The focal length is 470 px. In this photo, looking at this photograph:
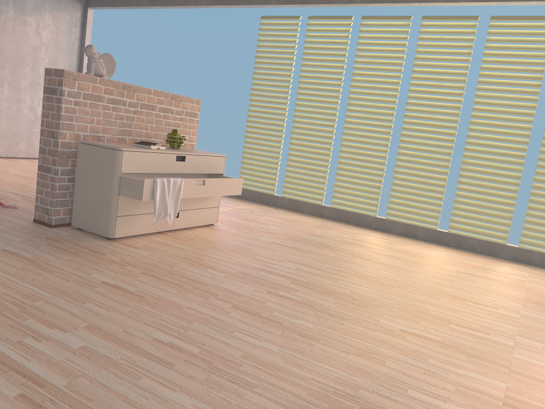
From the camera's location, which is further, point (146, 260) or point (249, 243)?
point (249, 243)

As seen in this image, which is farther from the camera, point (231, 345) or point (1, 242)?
point (1, 242)

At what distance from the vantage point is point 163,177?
11.8 feet

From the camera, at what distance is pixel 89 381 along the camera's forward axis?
1457 millimetres

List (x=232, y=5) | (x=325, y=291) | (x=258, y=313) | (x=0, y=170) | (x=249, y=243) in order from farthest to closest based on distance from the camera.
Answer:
(x=232, y=5), (x=0, y=170), (x=249, y=243), (x=325, y=291), (x=258, y=313)

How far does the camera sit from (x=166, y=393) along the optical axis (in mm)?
1452

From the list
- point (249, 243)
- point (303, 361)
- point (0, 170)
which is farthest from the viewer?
point (0, 170)

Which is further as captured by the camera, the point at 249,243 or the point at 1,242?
the point at 249,243

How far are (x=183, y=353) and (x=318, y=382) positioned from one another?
1.62 ft

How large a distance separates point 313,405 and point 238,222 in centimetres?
291

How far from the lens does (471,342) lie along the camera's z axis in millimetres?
2233

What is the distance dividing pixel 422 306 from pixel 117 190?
6.58ft

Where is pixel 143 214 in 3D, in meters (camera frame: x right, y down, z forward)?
(-0.90, 0.07, 3.29)

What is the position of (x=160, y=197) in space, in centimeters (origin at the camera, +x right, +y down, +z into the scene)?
(-73, -5, 309)

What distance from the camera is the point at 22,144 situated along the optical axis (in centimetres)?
672

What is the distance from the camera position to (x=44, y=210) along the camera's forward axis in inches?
128

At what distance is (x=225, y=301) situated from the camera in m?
2.30

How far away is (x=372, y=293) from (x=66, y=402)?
186cm

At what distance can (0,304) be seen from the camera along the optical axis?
1.90m

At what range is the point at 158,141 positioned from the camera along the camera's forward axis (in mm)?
3920

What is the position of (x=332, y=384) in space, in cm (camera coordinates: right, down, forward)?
(21, 63, 166)

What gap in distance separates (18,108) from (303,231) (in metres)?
4.69

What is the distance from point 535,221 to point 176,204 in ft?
10.7
